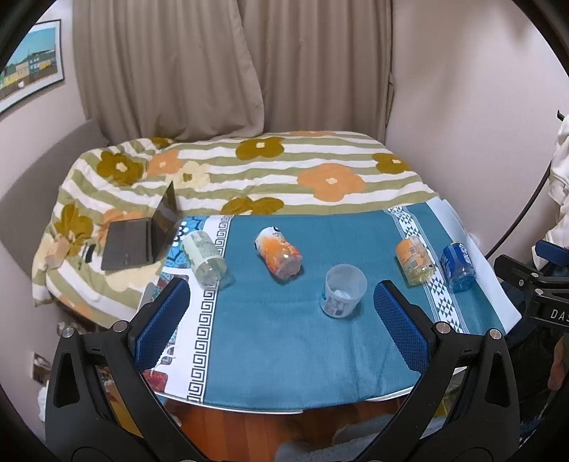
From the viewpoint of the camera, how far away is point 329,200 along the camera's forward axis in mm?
852

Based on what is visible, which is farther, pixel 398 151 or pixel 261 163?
pixel 398 151

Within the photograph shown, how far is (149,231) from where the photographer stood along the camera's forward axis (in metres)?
0.77

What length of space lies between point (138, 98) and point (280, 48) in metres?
1.00

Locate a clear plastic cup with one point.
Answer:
(343,290)

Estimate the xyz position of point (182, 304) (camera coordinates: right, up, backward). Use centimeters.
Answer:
(-5.1, -4.4, -9.7)

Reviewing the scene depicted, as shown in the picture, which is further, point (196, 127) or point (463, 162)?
point (196, 127)

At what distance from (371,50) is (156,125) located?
5.270 ft

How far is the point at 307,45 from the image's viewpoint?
1.07 m

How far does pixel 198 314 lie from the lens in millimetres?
335

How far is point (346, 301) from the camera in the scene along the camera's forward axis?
286 mm

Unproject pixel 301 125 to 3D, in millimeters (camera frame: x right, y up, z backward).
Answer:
(130, 663, -1466)

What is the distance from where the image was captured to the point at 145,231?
0.77m

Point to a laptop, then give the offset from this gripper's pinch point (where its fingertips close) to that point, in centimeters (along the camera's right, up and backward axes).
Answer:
(142, 236), offset (-55.5, -4.0, -60.6)

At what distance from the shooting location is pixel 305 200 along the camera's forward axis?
0.85 metres

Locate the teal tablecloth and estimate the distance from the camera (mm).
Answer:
(292, 348), 293 mm

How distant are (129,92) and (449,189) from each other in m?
2.05

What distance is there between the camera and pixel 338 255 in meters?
0.42

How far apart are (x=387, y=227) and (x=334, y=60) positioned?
1.27 metres

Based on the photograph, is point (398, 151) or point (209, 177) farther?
point (398, 151)
